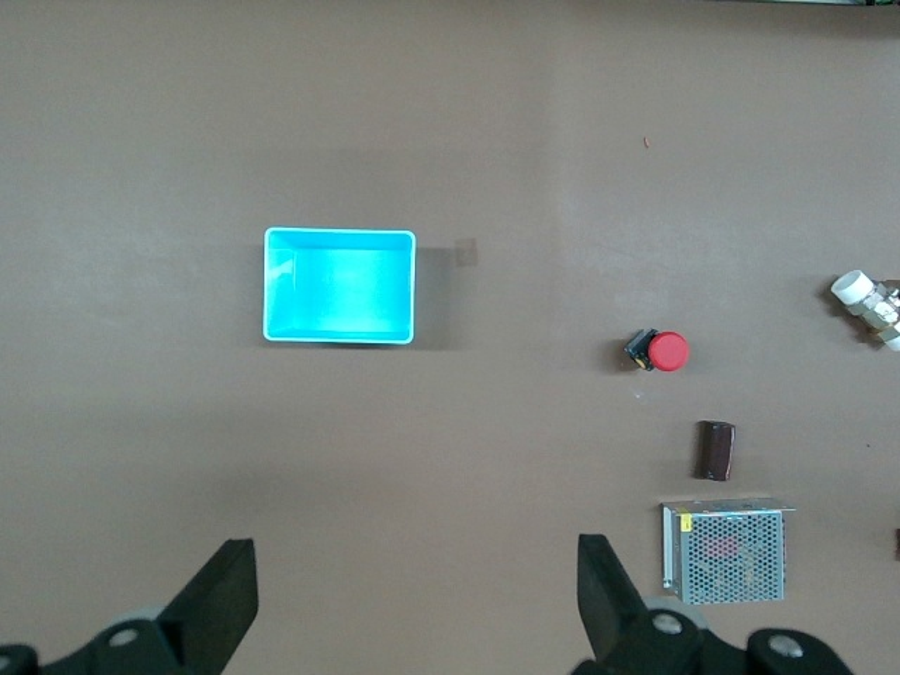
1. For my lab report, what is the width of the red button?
Best guess: 38 millimeters.
